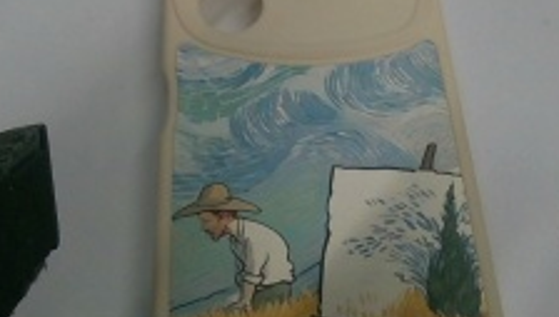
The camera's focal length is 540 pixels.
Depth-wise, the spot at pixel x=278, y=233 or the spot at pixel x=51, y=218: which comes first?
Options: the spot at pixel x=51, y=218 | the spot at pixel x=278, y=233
the spot at pixel x=51, y=218
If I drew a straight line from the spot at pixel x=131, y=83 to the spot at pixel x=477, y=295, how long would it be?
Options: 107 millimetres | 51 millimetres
107 millimetres
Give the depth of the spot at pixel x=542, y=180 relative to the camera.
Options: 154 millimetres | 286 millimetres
154 millimetres
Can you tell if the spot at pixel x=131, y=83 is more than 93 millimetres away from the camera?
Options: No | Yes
Yes
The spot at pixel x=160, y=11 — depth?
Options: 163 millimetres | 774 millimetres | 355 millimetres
163 millimetres
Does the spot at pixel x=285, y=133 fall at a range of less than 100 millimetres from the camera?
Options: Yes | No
No
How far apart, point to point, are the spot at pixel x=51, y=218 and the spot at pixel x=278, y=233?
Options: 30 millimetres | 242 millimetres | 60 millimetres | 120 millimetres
60 millimetres
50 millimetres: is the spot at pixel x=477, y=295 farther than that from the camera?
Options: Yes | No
Yes
